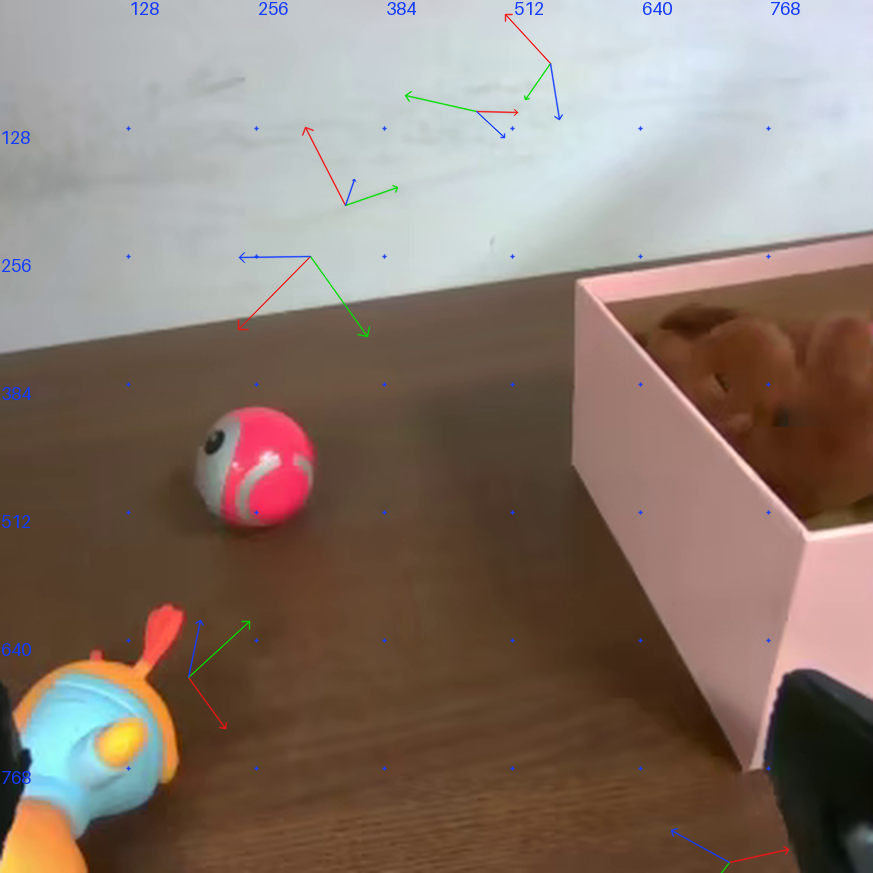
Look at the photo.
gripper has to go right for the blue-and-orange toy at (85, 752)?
nope
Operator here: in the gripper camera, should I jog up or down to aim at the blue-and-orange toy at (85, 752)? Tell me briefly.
Should be down.
